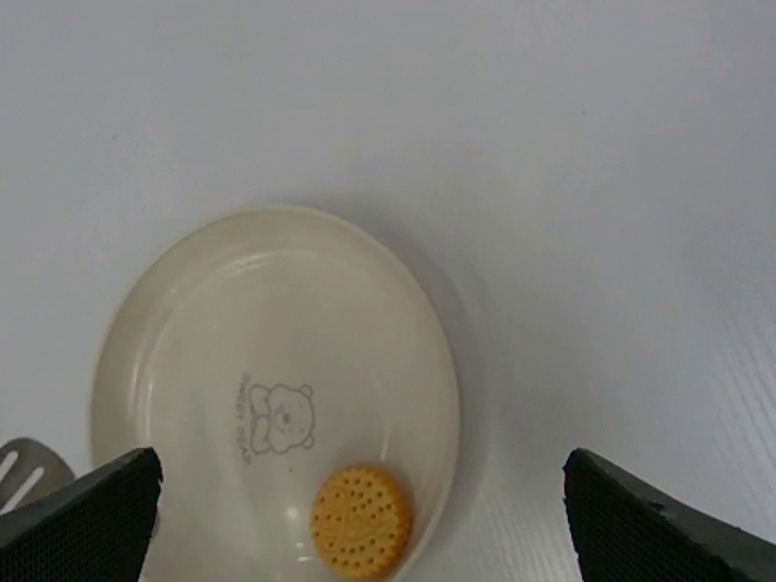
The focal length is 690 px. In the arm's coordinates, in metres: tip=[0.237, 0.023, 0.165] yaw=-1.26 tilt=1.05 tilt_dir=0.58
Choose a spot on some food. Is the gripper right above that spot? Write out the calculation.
Food: pixel (364, 510)
Going straight down, the gripper lands at: (515, 454)
Error right in the picture ~ -0.060 m
Error up in the picture ~ -0.024 m
Picture right, in the arm's axes = (cos(yaw), sin(yaw)) = (cos(-1.26), sin(-1.26)) = (0.306, -0.952)
Picture up, in the arm's axes = (-sin(yaw), cos(yaw)) = (0.952, 0.306)
Move = error right * picture right + error up * picture up = -0.060 * (0.306, -0.952) + (-0.024) * (0.952, 0.306) = (-0.041, 0.050) m
Target = tip + move = (0.237, 0.023) + (-0.041, 0.050) = (0.196, 0.073) m
Length of the move = sqrt((-0.041)**2 + 0.050**2) = 0.065 m
Lined up (within 0.02 m)? 0.065 >= 0.02, so no
